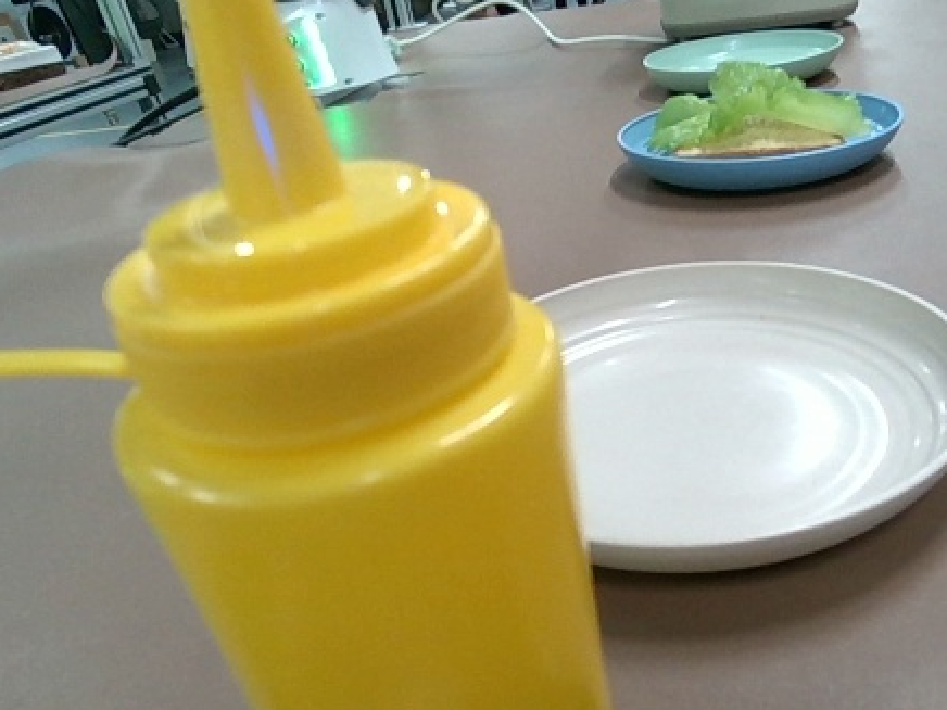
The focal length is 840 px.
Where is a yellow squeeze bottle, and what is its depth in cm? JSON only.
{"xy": [342, 448], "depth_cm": 7.1}
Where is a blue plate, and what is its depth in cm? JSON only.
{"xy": [791, 170], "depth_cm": 52.5}
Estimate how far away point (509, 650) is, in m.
0.088
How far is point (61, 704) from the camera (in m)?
0.238
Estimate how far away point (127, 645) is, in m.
0.256
